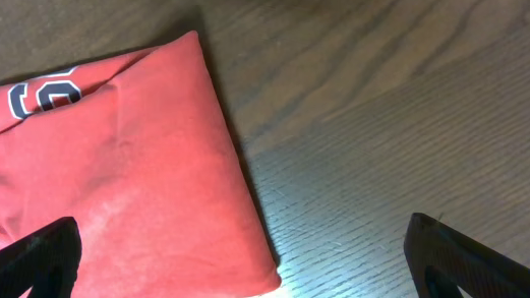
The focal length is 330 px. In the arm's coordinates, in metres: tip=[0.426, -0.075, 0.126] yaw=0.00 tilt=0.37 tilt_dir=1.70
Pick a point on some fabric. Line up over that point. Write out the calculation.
Fabric: at (117, 159)
Going straight down, the gripper lands at: (250, 159)
Gap right in the picture ≈ -0.079 m
Gap up in the picture ≈ 0.005 m
Picture right, in the arm's axes = (cos(yaw), sin(yaw)) = (cos(0.00), sin(0.00)) = (1.000, 0.000)
Picture up, in the arm's axes = (-sin(yaw), cos(yaw)) = (0.000, 1.000)
Move = gap right · picture right + gap up · picture up = -0.079 · (1.000, 0.000) + 0.005 · (0.000, 1.000) = (-0.079, 0.005) m
Goal = tip + move = (0.426, -0.075) + (-0.079, 0.005) = (0.347, -0.070) m
Distance to move = √((-0.079)² + 0.005²) = 0.079 m
Lined up before moving (within 0.02 m)? 0.079 ≥ 0.02, so no
